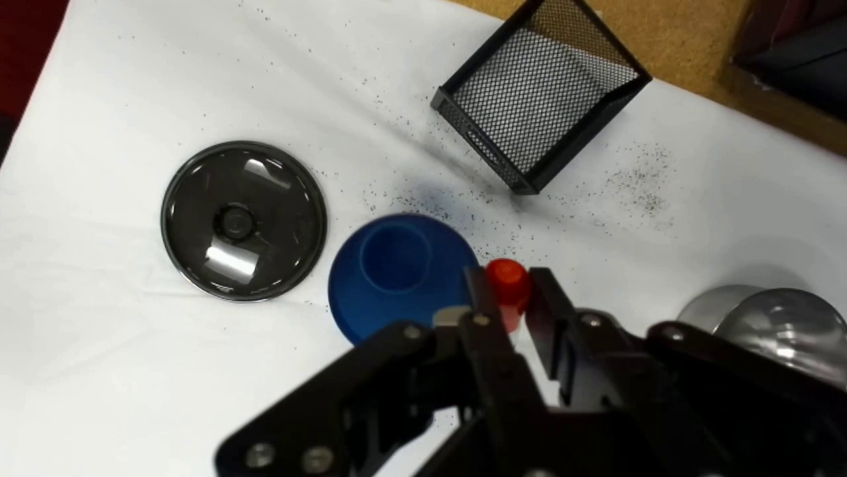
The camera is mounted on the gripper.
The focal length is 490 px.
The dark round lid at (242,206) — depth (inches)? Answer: It's about 14.2 inches away.
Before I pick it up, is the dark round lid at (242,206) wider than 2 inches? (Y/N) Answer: Y
